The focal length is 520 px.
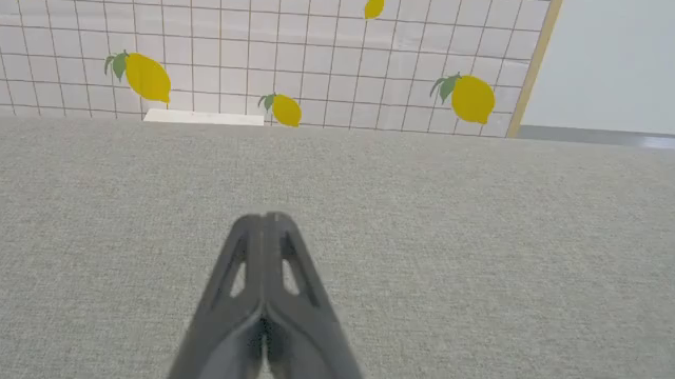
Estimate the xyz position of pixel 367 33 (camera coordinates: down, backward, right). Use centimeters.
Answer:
(-26.2, -88.5, 4.7)

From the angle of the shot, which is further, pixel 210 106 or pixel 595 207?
pixel 210 106

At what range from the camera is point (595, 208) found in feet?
1.208

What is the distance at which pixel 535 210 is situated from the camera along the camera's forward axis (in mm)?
357

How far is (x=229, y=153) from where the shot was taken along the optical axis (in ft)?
1.246

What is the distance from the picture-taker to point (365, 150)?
40.9 centimetres

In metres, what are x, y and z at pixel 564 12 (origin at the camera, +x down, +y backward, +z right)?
(-0.343, -1.079, 0.431)

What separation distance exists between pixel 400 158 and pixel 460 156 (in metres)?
0.049

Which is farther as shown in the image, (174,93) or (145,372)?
(174,93)

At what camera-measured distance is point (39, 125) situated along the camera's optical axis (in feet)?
1.282

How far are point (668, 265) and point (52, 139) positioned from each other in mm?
415

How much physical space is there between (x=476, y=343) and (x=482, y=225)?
10.0 cm

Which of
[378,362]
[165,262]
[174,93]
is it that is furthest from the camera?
[174,93]

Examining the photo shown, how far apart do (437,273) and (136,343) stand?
0.157 metres

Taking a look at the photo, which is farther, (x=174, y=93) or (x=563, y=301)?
(x=174, y=93)

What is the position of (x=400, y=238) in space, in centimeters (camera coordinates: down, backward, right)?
(2.8, -30.7, 3.5)

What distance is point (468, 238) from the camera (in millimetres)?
317

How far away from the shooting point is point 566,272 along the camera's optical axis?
11.90 inches

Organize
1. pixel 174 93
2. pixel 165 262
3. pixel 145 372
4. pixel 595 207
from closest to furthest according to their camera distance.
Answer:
pixel 145 372 < pixel 165 262 < pixel 595 207 < pixel 174 93

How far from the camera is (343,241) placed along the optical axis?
0.297 m

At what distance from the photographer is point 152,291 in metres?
0.244

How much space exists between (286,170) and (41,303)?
7.29 inches

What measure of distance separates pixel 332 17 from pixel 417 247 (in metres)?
0.648
